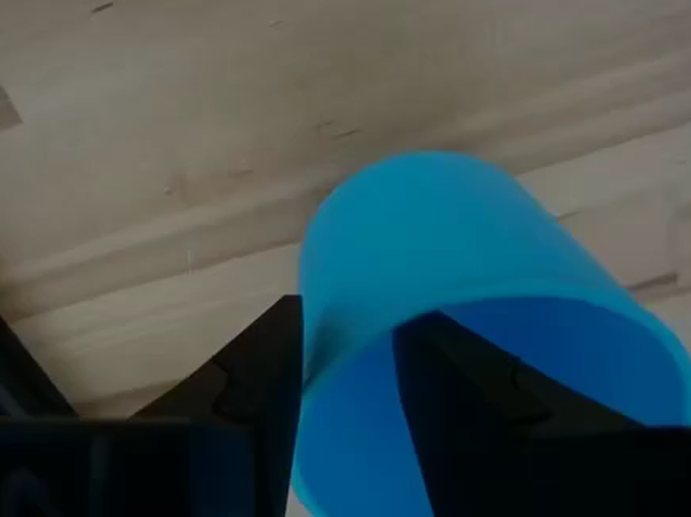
To line the gripper up with the blue bin at (433, 237) in its own frame, it must move 16 mm up.
Taken left-right from the claw, the blue bin at (433, 237) is located 17 mm to the right.
Depth-wise, along the approach, the blue bin at (433, 237) lies in front of the fingers by 9 mm.
